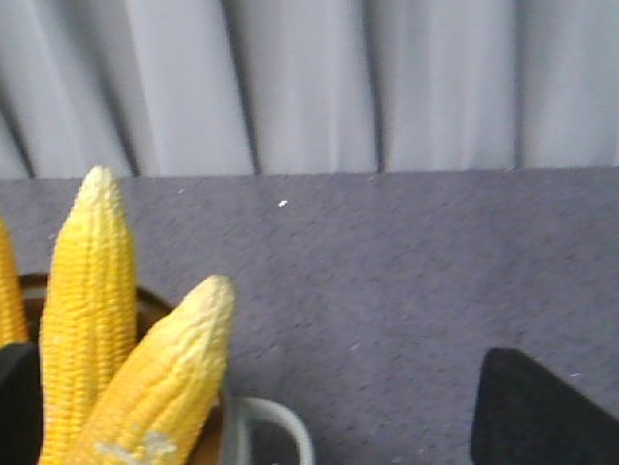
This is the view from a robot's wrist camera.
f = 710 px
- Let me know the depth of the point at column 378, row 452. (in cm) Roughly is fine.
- approximately 46 centimeters
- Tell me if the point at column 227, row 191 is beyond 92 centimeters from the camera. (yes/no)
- no
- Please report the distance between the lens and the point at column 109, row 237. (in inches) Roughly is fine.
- approximately 14 inches
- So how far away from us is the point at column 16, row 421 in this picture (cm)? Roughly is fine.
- approximately 10 centimeters
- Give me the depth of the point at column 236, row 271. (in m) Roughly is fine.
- approximately 0.61 meters
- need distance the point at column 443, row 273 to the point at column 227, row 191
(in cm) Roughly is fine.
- approximately 24 centimeters
